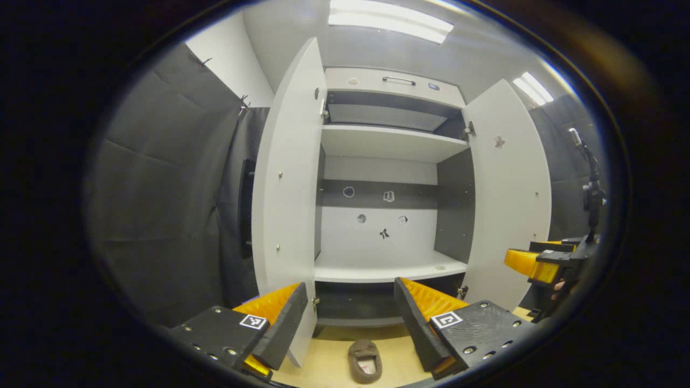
point 363,137 depth from viewpoint ... 20.9 in.
point 345,85 depth from viewpoint ... 19.7 in.
point 271,205 depth from viewpoint ... 7.1 in.
point 251,142 depth from viewpoint ... 46.4 in.
point 405,100 depth from viewpoint ... 20.6 in.
point 370,310 depth from viewpoint ... 18.1 in.
point 225,299 depth value ... 28.4 in.
